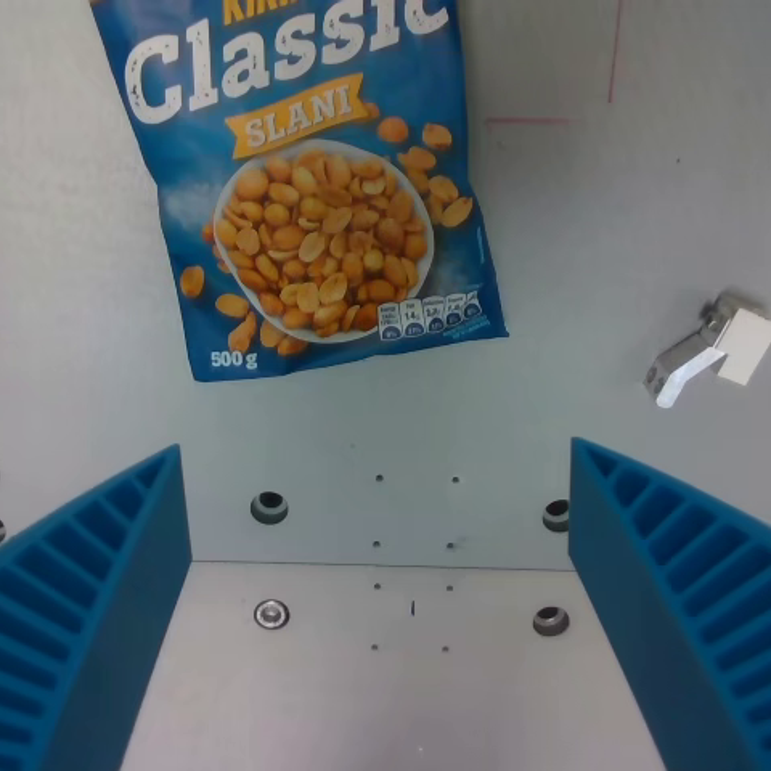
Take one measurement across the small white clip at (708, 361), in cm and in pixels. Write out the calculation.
Real size ≈ 5.8 cm
Endpoints: (665, 408), (762, 305)
Size in the image = sqrt((762 - 665)^2 + (408 - 305)^2) = 141 px
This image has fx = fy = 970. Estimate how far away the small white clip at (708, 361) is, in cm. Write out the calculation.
Depth = focal length * real size / size in the image = 970 * 5.8 / 141 = 39.9 cm
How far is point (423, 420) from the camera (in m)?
0.43
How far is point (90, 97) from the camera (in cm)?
38.2
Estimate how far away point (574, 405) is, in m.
0.43
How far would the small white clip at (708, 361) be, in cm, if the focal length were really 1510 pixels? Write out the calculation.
Depth = focal length * real size / size in the image = 1510 * 5.8 / 141 = 62.1 cm
